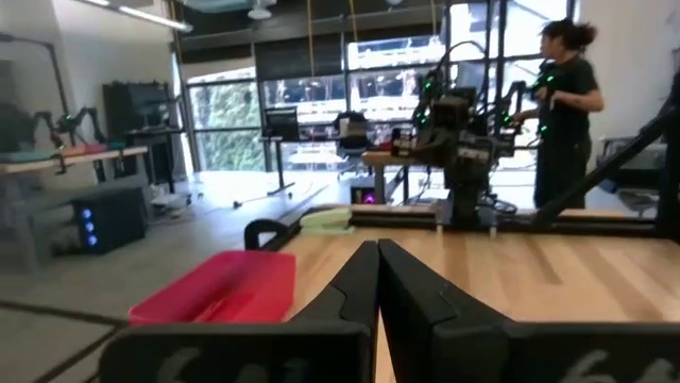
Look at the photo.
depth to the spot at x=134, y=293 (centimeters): 223.0
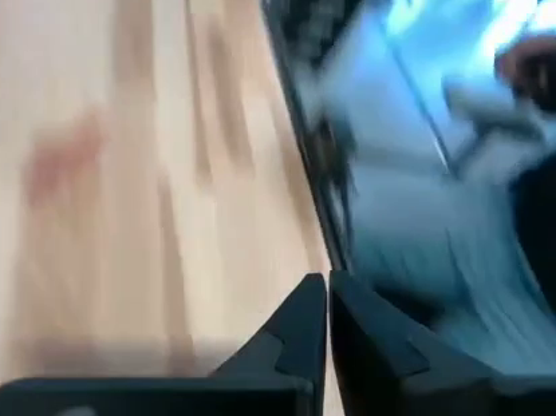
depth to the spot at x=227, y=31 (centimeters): 47.4
